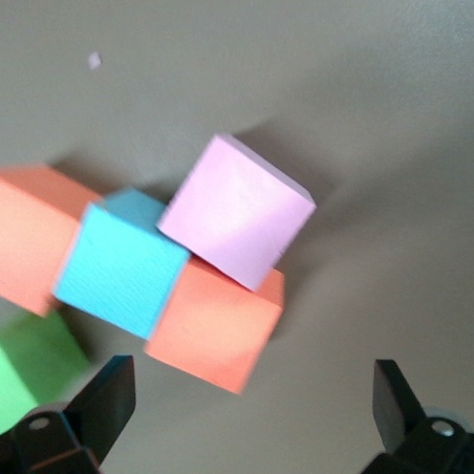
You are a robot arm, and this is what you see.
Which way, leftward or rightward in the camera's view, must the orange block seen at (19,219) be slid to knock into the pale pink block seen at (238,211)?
rightward
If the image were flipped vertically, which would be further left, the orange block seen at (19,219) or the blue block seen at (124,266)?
the orange block
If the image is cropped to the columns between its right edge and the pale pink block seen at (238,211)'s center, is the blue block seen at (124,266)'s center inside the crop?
no
